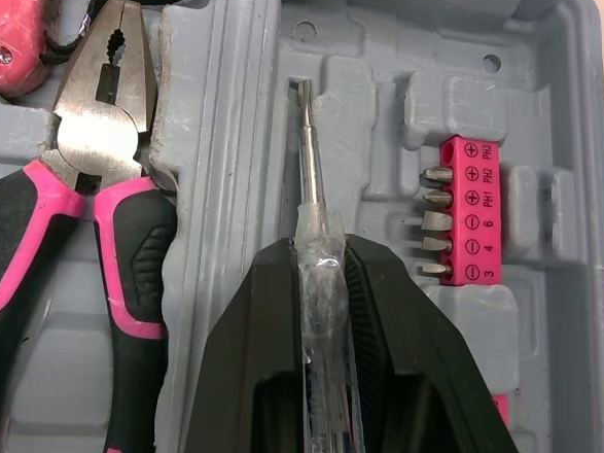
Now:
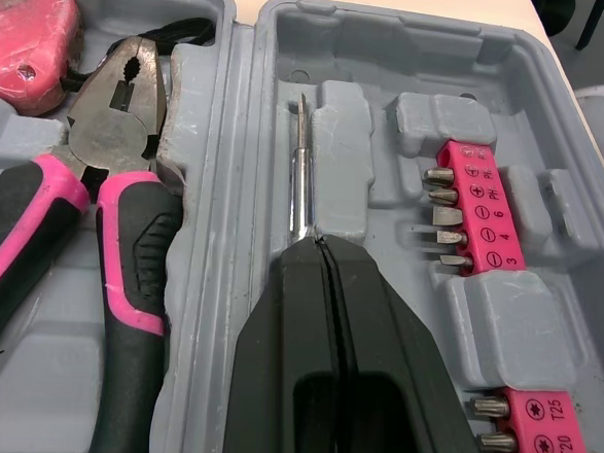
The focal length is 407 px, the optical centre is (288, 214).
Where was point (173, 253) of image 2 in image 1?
[168, 267]
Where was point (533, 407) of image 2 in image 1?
hidden
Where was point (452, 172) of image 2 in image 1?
[451, 173]
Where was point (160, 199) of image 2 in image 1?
[153, 210]
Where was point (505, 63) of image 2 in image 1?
[544, 22]
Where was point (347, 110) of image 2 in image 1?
[349, 98]
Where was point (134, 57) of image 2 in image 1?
[117, 29]
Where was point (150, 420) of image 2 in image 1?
[155, 409]
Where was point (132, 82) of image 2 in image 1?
[117, 65]
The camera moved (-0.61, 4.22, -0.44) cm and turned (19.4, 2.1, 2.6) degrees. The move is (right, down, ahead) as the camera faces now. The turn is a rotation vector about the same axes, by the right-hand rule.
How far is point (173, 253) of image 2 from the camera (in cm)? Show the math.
Same point in image 1: (168, 267)
Lens distortion: small
With the camera's turn undone = (168, 267) rotated by (-19.4, -2.1, -2.6) degrees = (143, 428)
Shift in y = 428 − 253 = 175 px
Pixels from centre = 428 − 214 = 214 px
Depth = (focal length × move down − pixels from centre × move ahead) ÷ shift = (407 × 4.22 − 214 × (-0.44)) ÷ 175 = (1717.54 − (-94.16)) ÷ 175 = 1811.7 ÷ 175 = 10.4 cm
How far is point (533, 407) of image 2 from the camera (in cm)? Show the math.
Same point in image 1: hidden, so can't triangulate
Depth by eye ≈ 9.9 cm
